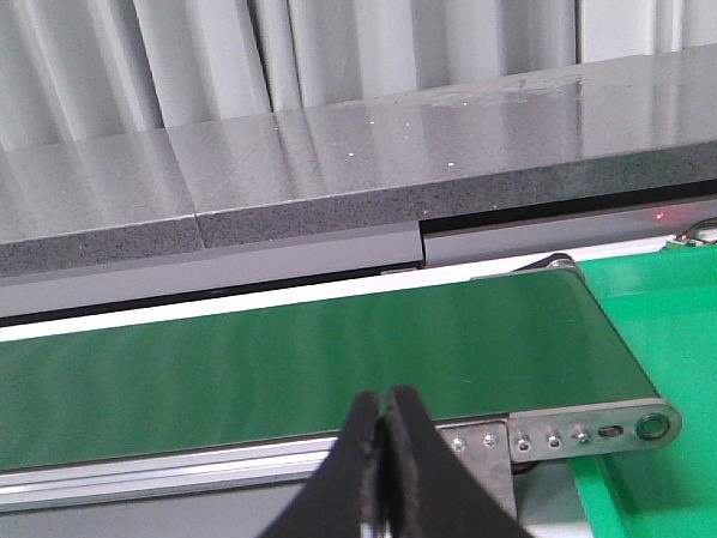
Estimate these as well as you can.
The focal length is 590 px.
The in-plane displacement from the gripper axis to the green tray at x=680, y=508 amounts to 152 mm right and 152 mm down.
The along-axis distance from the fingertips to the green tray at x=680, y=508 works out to 150 mm.
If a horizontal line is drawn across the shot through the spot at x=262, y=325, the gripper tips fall below it.
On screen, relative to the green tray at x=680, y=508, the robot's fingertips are higher.
